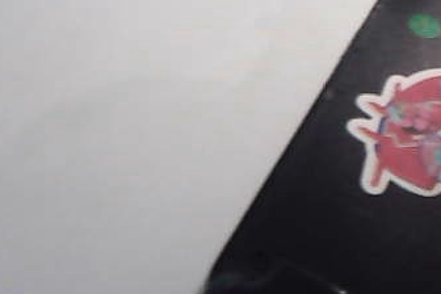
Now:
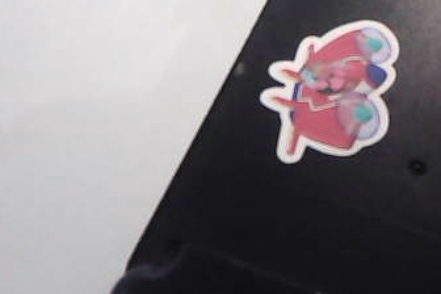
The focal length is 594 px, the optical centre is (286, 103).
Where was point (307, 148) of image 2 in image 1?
[390, 183]
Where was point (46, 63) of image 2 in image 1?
[132, 50]
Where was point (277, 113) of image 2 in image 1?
[362, 143]
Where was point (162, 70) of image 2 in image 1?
[240, 76]
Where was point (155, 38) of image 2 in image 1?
[237, 45]
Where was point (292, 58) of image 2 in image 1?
[379, 92]
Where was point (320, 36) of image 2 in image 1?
[407, 76]
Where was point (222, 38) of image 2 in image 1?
[300, 56]
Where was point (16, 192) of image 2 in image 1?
[92, 171]
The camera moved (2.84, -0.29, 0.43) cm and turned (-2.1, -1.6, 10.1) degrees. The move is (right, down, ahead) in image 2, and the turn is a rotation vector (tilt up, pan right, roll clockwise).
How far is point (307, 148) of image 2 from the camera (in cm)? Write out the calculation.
Same point in image 1: (390, 183)
Lens distortion: small
With the camera's turn undone = (390, 183) rotated by (2.1, 1.6, -10.1) degrees = (417, 140)
Shift in x = 417 - 307 = 110 px
Pixels from centre = 417 - 286 = 131 px
Depth = (focal length * move right - pixels from centre * move ahead) / shift = (594 * 2.84 - 131 * 0.43) / 110 = (1686.96 - 56.33) / 110 = 1630.63 / 110 = 14.8 cm
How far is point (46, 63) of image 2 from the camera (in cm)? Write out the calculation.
Same point in image 1: (132, 50)
Lens distortion: small
With the camera's turn undone = (132, 50) rotated by (2.1, 1.6, -10.1) degrees = (140, 55)
Shift in x = 140 - 46 = 94 px
Pixels from centre = 140 - 286 = -146 px
Depth = (focal length * move right - pixels from centre * move ahead) / shift = (594 * 2.84 - (-146) * 0.43) / 94 = (1686.96 - (-62.78)) / 94 = 1749.74 / 94 = 18.6 cm
